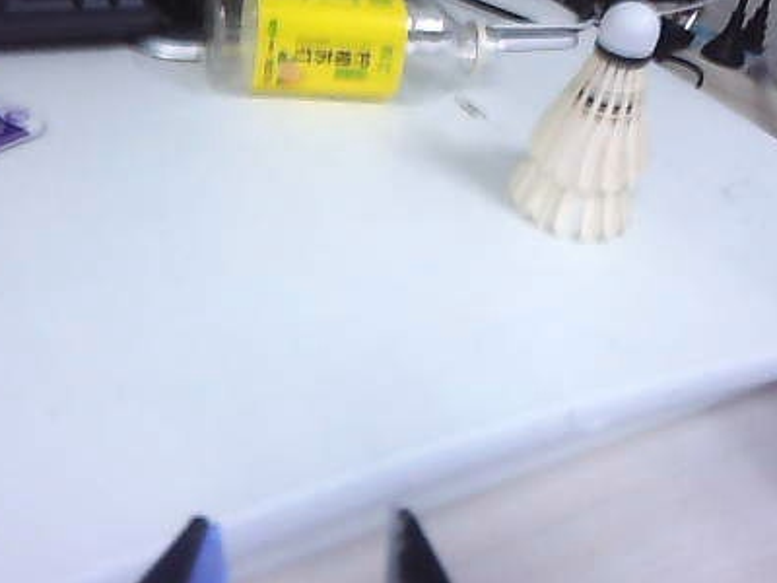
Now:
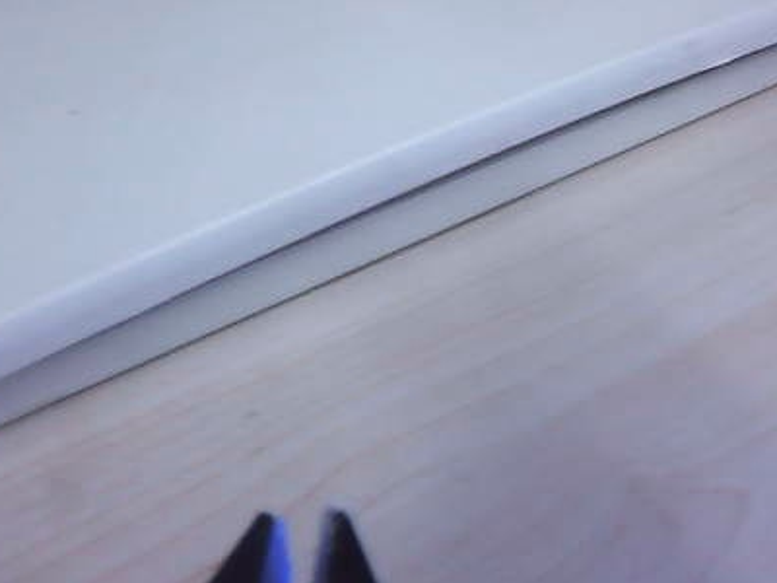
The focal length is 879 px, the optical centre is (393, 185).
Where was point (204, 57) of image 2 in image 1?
[171, 373]
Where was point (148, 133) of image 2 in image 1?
[114, 447]
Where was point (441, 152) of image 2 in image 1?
[357, 495]
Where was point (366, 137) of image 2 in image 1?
[297, 475]
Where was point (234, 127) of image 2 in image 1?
[187, 450]
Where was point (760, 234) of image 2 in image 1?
[615, 582]
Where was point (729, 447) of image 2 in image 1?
out of view
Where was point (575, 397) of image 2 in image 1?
out of view
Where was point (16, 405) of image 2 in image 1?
out of view
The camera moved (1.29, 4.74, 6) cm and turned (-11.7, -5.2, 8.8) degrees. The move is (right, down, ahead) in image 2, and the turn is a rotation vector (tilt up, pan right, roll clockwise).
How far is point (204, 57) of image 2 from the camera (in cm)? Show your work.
Same point in image 1: (171, 373)
Lens distortion: small
Without the rotation = (171, 373) rotated by (11.7, 5.2, -8.8) degrees = (275, 214)
Shift in y = 214 - 57 = 157 px
Pixels from centre = 214 - 185 = 29 px
Depth = (focal length * move down - pixels from centre * move ahead) / shift = (879 * 4.74 - 29 * 6) / 157 = (4166.46 - 174) / 157 = 3992.46 / 157 = 25.4 cm
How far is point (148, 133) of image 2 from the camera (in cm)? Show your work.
Same point in image 1: (114, 447)
Lens distortion: small
Without the rotation = (114, 447) rotated by (11.7, 5.2, -8.8) degrees = (236, 288)
Shift in y = 288 - 133 = 155 px
Pixels from centre = 288 - 185 = 103 px
Depth = (focal length * move down - pixels from centre * move ahead) / shift = (879 * 4.74 - 103 * 6) / 155 = (4166.46 - 618) / 155 = 3548.46 / 155 = 22.9 cm
